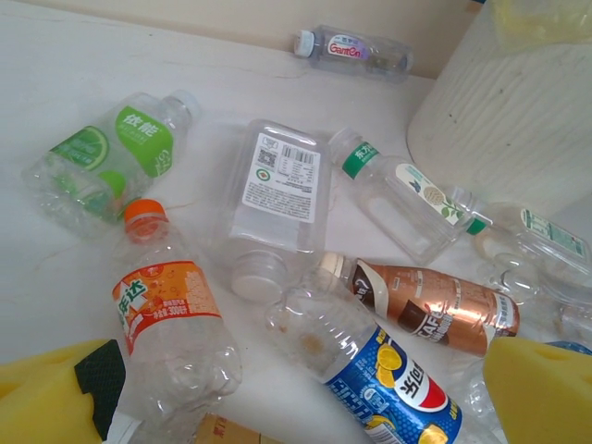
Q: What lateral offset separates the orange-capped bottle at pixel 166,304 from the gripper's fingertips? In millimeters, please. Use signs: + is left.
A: 78
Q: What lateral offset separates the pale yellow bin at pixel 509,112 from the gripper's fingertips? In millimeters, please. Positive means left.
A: -201
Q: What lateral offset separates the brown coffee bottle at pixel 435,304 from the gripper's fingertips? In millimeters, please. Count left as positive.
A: -105
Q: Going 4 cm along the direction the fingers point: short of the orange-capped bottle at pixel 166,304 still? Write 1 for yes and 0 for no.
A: 1
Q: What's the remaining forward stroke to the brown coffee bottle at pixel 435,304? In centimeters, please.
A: 15.8
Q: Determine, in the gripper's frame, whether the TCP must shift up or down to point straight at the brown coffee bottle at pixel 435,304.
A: down
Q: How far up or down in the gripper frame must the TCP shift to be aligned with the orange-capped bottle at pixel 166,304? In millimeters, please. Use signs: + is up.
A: -63
